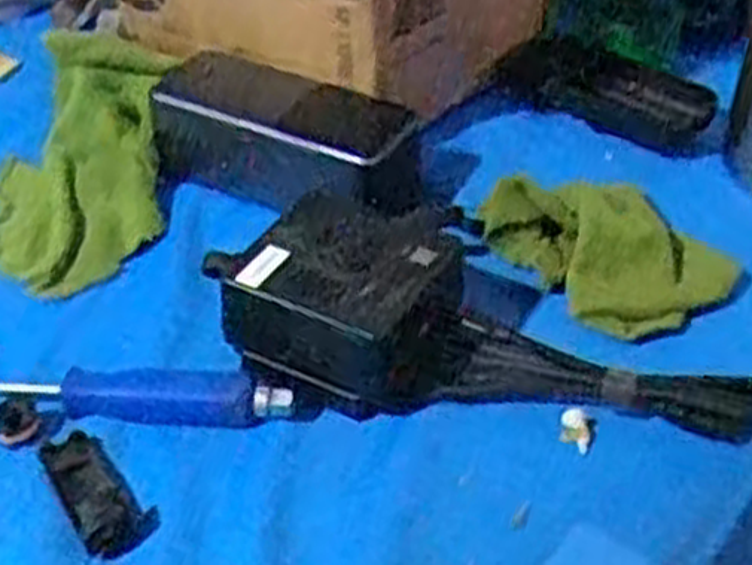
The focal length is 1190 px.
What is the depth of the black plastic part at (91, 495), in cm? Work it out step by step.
Edge pixels: (64, 439), (132, 550)
True size ≈ 4.8 cm
Size in the image = sqrt((132 - 64)^2 + (550 - 439)^2) = 130 px
Distance from the camera = focal length * true size / size in the image = 1190 * 4.8 / 130 = 43.9 cm
